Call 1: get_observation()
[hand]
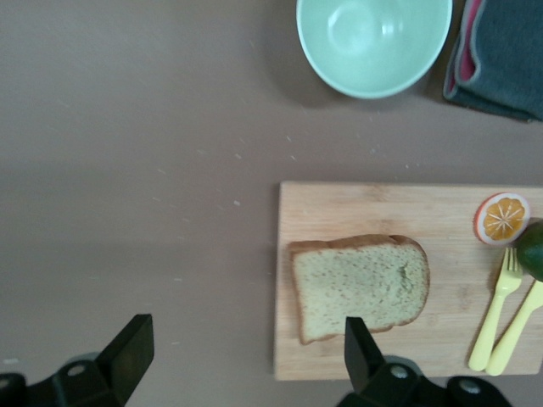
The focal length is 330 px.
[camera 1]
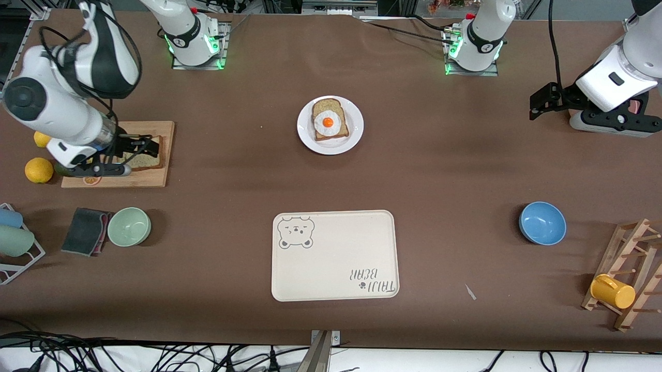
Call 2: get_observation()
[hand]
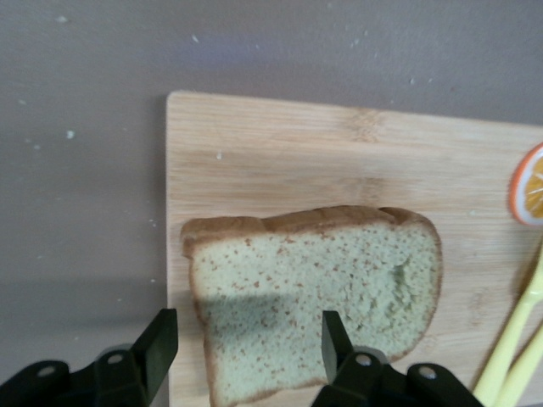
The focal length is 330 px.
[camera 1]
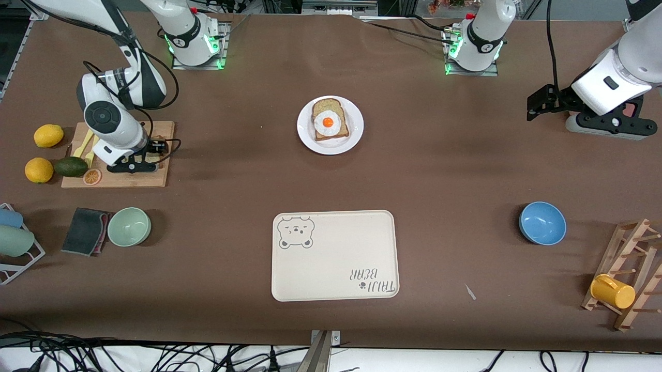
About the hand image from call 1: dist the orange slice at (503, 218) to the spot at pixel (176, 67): 36.1 cm
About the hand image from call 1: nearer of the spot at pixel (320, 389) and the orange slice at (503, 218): the orange slice at (503, 218)
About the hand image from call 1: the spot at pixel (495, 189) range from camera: 33.5 cm
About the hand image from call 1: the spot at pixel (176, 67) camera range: 30.1 cm
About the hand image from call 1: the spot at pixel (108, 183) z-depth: 32.7 cm
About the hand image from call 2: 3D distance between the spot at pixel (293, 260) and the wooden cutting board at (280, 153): 5.5 cm
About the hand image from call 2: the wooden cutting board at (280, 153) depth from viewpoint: 16.6 cm
